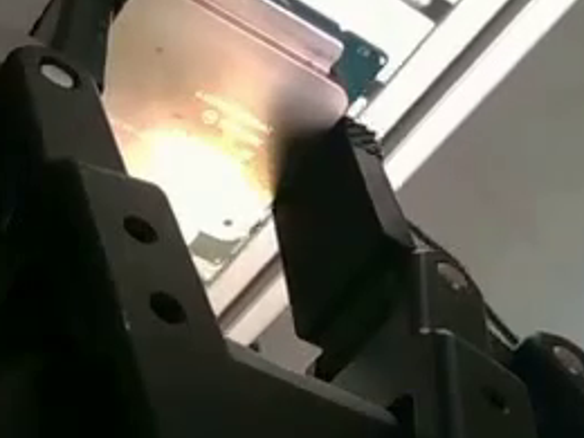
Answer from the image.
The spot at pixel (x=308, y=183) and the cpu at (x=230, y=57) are 2.4 centimeters apart.
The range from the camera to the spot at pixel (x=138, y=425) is 6.7 centimeters.
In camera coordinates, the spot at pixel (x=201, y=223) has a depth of 15.9 centimeters.
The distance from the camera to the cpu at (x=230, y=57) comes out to 13.7 centimeters.
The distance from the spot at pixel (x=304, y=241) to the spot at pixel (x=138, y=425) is 7.8 centimeters.
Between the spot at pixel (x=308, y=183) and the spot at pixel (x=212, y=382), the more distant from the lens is the spot at pixel (x=308, y=183).
